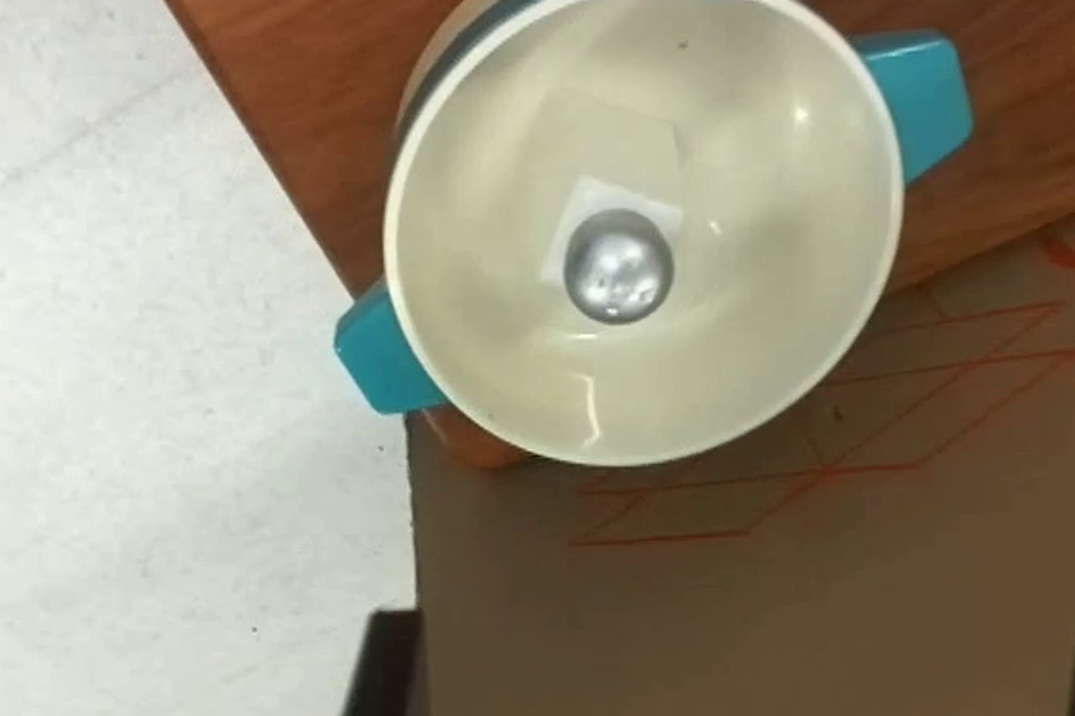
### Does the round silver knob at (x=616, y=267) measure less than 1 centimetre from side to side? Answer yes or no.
No

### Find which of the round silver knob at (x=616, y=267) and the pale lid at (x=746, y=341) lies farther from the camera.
The pale lid

